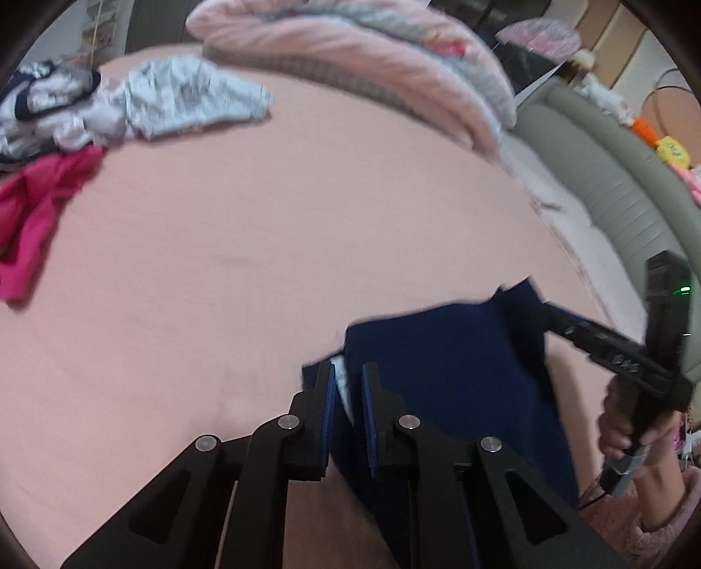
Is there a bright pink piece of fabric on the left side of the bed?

Yes, a bright pink piece of fabric lies at the left edge.

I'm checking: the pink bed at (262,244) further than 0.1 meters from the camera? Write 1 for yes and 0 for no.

1

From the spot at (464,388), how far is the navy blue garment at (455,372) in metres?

0.012 meters.

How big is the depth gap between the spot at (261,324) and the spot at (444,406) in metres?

0.024 meters.

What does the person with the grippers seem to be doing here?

Handling or folding clothes on a bed

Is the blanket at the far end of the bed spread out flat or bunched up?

It is bunched up in a thick, rolled heap.

